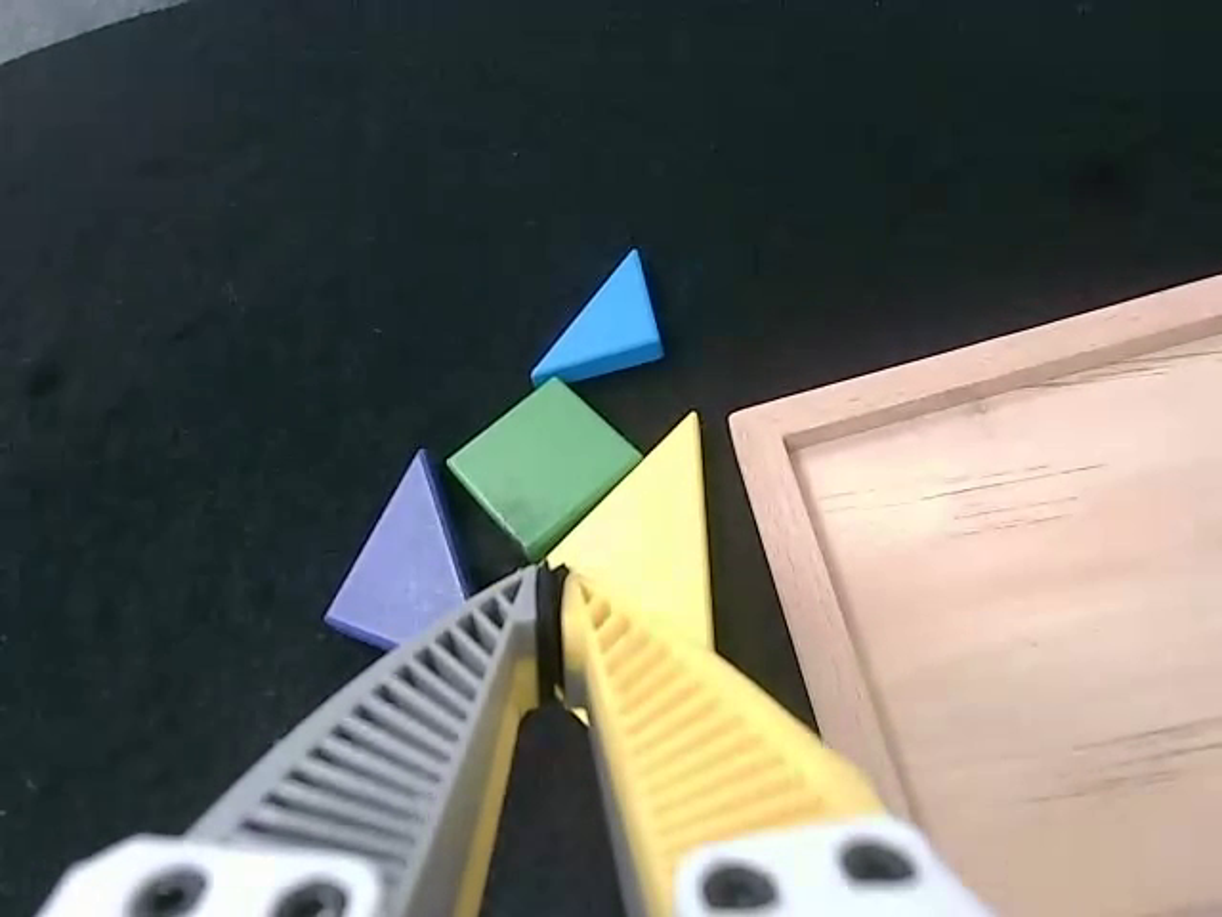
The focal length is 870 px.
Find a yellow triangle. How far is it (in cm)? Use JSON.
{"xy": [650, 537], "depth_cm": 18.7}
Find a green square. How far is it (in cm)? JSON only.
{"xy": [545, 467], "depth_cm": 20.0}
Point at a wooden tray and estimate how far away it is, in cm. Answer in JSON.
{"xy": [764, 516], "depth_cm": 18.7}
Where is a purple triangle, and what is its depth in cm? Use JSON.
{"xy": [405, 564], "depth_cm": 19.7}
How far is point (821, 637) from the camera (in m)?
0.17
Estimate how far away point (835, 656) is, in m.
0.17
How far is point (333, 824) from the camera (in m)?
0.08
